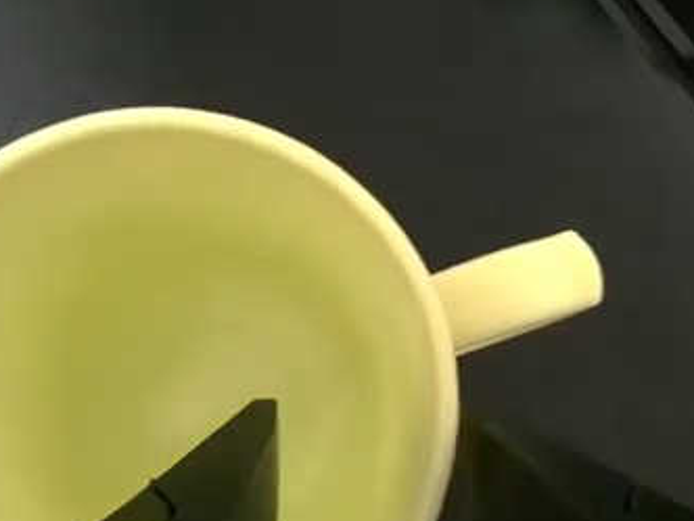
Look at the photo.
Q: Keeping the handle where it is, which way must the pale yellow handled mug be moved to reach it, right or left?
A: right
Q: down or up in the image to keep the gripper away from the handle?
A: down
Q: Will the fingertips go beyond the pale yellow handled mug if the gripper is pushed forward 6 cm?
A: yes
